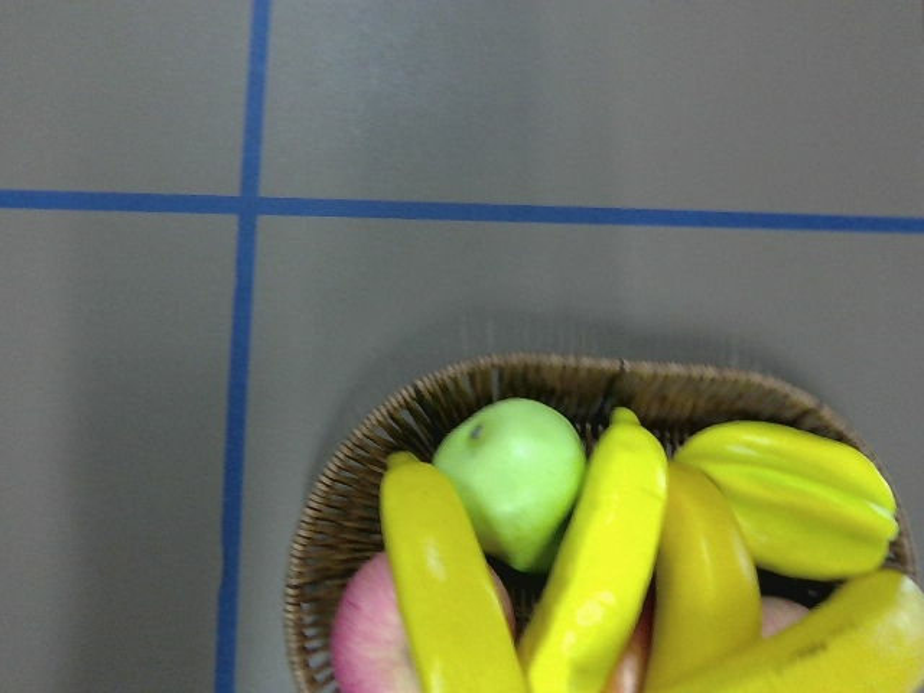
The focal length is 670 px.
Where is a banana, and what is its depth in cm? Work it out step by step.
Pixel: (695, 537)
Edges: (656, 576), (758, 584)
Size in the image = sqrt((758 - 656)**2 + (584 - 576)**2) = 102 px
Real size ~ 3.7 cm
Depth = focal length * real size / size in the image = 670 * 3.7 / 102 = 24.3 cm
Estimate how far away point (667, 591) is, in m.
0.253
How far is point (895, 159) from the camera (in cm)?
38.6
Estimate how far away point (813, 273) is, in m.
0.373
